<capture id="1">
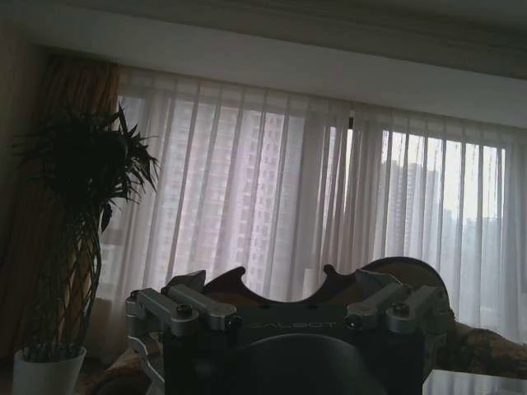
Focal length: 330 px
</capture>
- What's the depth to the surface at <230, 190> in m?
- 2.64 m
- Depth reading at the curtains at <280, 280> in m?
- 2.59 m
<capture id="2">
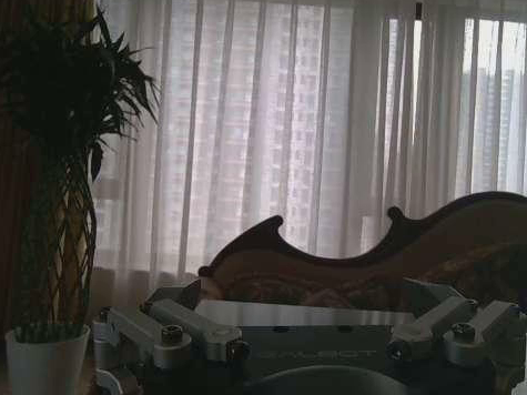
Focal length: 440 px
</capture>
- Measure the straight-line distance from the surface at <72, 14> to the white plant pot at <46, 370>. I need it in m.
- 1.74 m
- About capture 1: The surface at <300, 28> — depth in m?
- 1.89 m
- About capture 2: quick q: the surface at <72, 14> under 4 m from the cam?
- yes
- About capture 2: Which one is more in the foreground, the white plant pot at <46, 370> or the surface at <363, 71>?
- the white plant pot at <46, 370>
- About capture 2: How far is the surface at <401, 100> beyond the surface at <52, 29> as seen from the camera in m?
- 0.81 m
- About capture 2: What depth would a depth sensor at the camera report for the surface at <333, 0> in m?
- 2.61 m
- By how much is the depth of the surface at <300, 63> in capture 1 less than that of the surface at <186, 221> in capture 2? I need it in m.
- 0.48 m
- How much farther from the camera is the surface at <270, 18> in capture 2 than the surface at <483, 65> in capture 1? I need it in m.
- 0.66 m
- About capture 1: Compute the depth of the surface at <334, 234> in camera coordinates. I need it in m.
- 2.68 m
